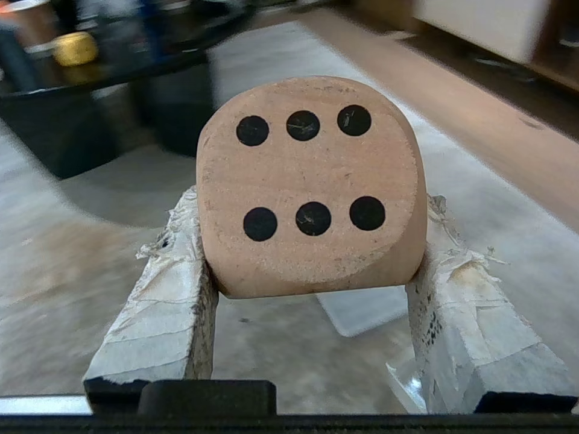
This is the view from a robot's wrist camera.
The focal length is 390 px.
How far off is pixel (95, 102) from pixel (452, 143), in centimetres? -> 109.7 centimetres
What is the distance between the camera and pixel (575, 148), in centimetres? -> 116.4 centimetres
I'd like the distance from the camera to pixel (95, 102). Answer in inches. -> 45.0 inches
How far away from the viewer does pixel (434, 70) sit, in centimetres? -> 158.3 centimetres
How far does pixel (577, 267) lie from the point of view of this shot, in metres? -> 0.860 metres
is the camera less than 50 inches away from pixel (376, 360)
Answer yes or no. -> yes
